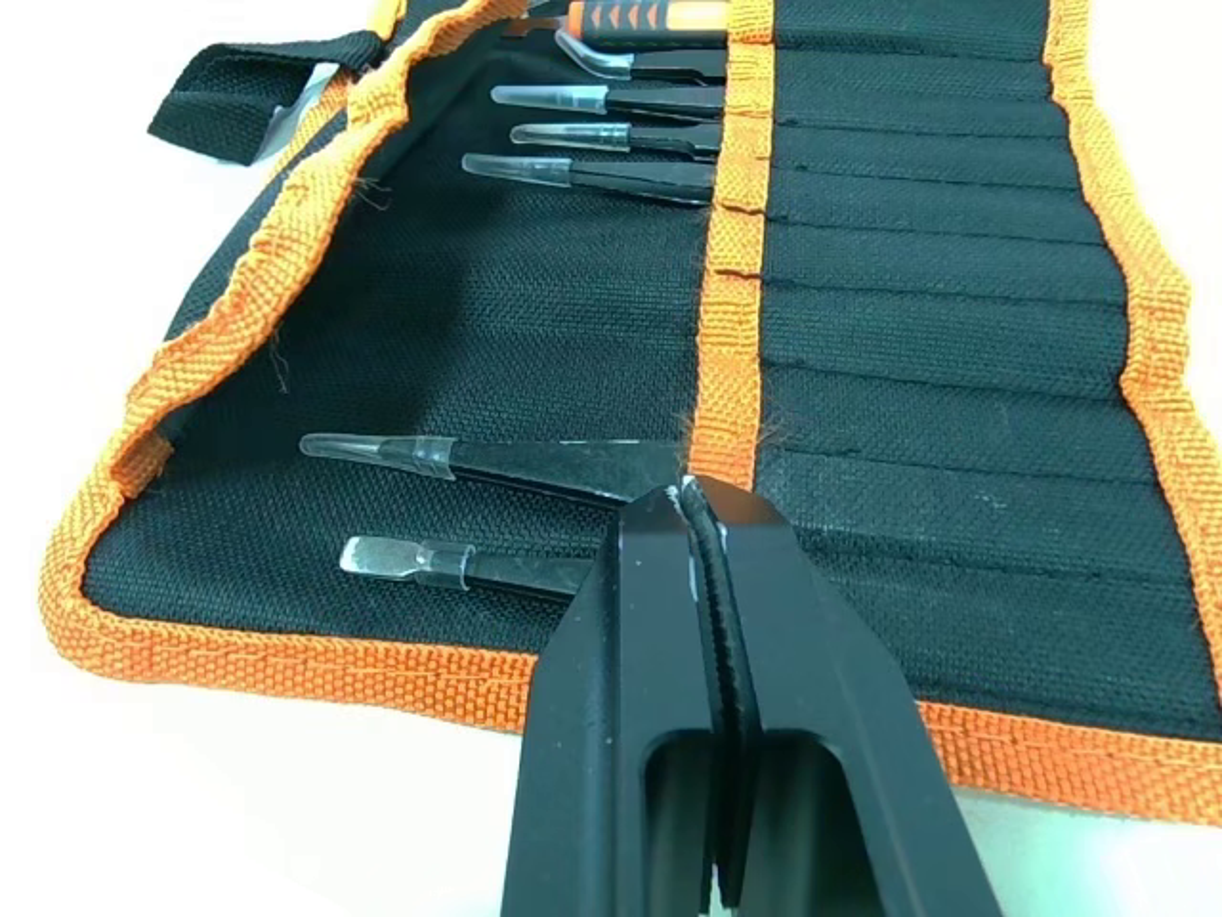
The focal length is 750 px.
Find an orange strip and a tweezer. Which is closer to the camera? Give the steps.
Orange strip: at (728, 390), depth ≈ 11.4 cm
Tweezer: at (684, 182), depth ≈ 14.1 cm
Compare the depths: 11.4 < 14.1
Answer: orange strip
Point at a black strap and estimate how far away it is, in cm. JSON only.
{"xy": [218, 109], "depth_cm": 15.8}
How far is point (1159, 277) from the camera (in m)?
0.12
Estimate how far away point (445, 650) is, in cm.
9.5
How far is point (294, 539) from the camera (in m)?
0.10
